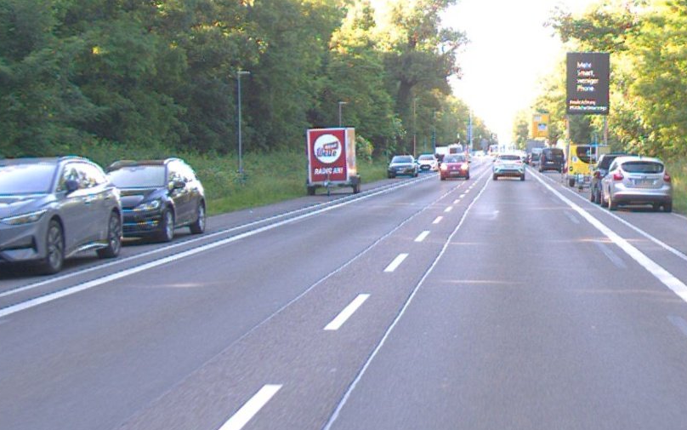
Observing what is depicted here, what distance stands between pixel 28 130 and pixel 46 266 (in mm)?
19566

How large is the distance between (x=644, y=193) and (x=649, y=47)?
36916 mm

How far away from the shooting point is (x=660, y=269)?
60.7ft

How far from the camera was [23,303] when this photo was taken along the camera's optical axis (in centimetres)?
1583

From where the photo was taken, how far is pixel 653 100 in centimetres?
7552

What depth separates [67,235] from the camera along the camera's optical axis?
65.2ft

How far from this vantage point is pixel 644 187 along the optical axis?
121 feet

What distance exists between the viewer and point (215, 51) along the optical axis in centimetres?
6909

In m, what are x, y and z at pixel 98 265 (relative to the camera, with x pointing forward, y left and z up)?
(20.95, 3.55, -0.69)

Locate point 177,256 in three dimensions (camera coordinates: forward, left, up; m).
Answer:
(22.22, 2.57, -0.61)

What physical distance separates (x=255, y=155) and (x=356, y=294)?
62442mm

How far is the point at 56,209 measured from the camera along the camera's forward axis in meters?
19.4

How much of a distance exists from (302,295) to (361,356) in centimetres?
473

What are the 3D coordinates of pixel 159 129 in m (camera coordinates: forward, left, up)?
(68.26, 8.78, 3.97)

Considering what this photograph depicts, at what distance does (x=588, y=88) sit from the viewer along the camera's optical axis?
70999mm

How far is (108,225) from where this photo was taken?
71.9 feet
